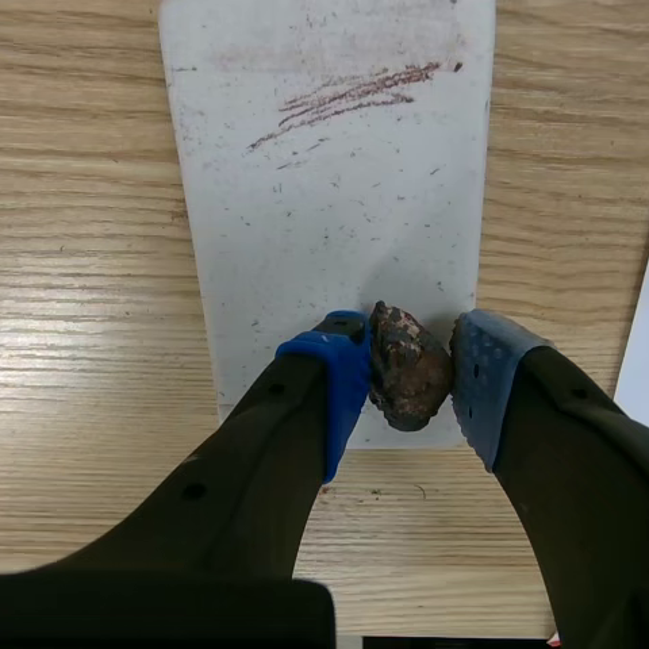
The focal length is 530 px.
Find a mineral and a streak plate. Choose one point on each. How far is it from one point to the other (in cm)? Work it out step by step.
Mineral: at (406, 365), depth ≈ 13.3 cm
Streak plate: at (331, 217), depth ≈ 10.8 cm
Gap across the image ≈ 3.6 cm
Depth gap = 13.3 - 10.8 = 2.5 cm
Distance = √(gap across the image² + depth gap²) = √(3.6² + 2.5²) = 4.4 cm
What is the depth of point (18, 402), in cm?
14.3
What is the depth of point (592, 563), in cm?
9.1
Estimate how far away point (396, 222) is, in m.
0.11
